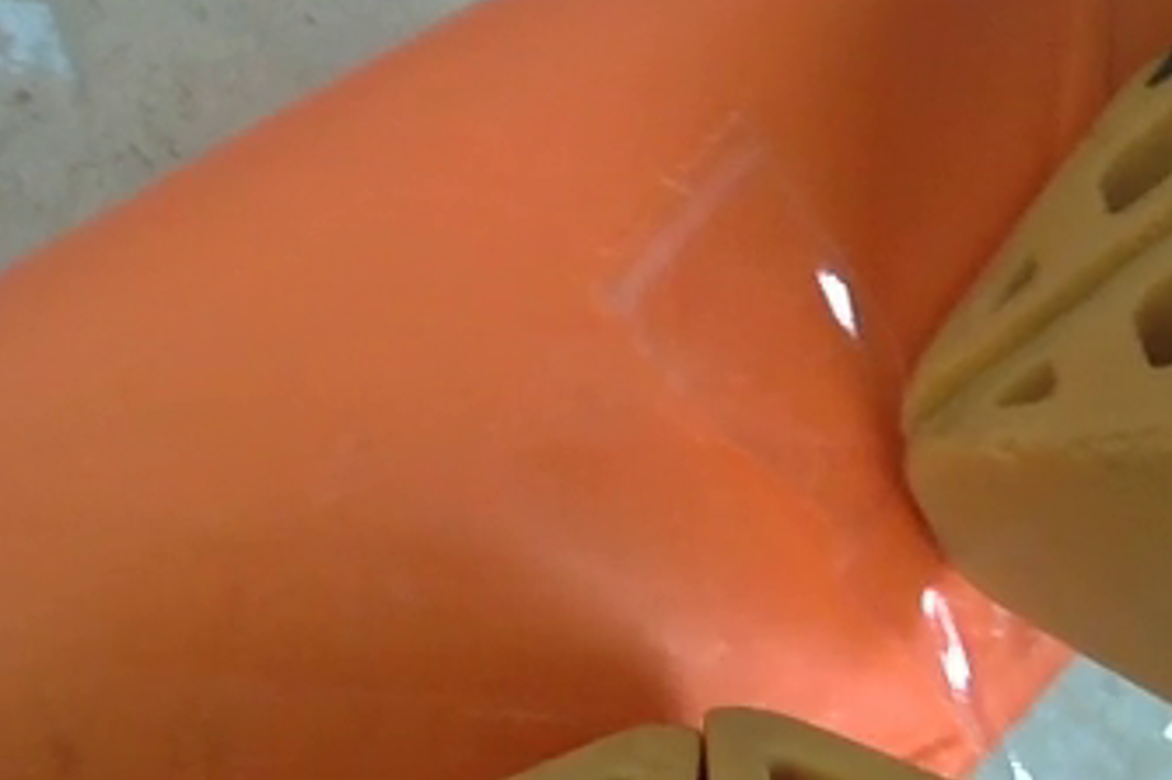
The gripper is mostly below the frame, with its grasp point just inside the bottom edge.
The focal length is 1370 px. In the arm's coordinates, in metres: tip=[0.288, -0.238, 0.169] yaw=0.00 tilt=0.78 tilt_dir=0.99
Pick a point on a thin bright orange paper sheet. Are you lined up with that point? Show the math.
Thin bright orange paper sheet: at (442, 442)
Going straight down, the gripper lands at: (251, 618)
Gap right in the picture ≈ -0.020 m (measured parallel to the ground, though from here the point appears right of the landing spot)
Gap up in the picture ≈ 0.021 m
Picture right, in the arm's axes = (cos(yaw), sin(yaw)) = (cos(0.00), sin(0.00)) = (1.000, 0.000)
Picture up, in the arm's axes = (-sin(yaw), cos(yaw)) = (0.000, 1.000)
Move = gap right · picture right + gap up · picture up = -0.020 · (1.000, 0.000) + 0.021 · (0.000, 1.000) = (-0.020, 0.021) m
Target = tip + move = (0.288, -0.238) + (-0.020, 0.021) = (0.268, -0.217) m
Distance to move = √((-0.020)² + 0.021²) = 0.029 m
Lined up (within 0.02 m)? 0.029 ≥ 0.02, so no
